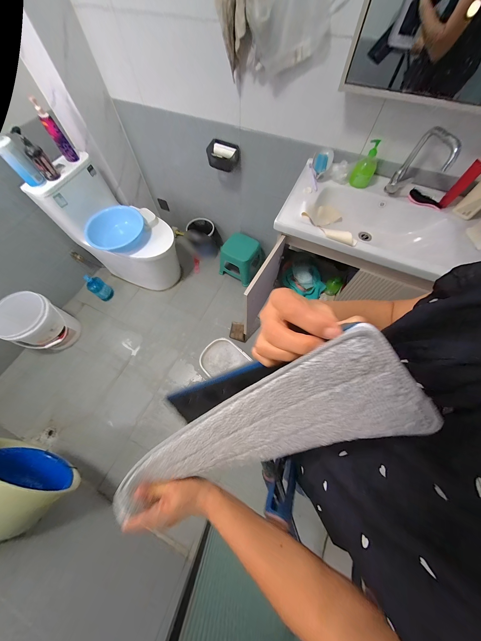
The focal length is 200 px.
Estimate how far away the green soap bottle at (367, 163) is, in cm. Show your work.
Endpoints: (380, 139), (355, 188)
Physical size ≈ 22.8 cm
Apparent size = √((380 − 355)² + (188 − 139)²) = 55 px
Distance from the camera = focal length × physical size ÷ apparent size = 200 × 22.8 ÷ 55 = 82.9 cm
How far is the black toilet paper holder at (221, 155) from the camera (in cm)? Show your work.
Endpoints: (206, 155), (240, 155)
Physical size ≈ 17.6 cm
Apparent size = 240 − 206 = 34 px
Distance from the camera = focal length × physical size ÷ apparent size = 200 × 17.6 ÷ 34 = 103.5 cm
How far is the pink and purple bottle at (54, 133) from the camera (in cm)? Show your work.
Endpoints: (30, 96), (75, 162)
Physical size ≈ 38.2 cm
Apparent size = √((75 − 30)² + (162 − 96)²) = 80 px
Distance from the camera = focal length × physical size ÷ apparent size = 200 × 38.2 ÷ 80 = 95.5 cm
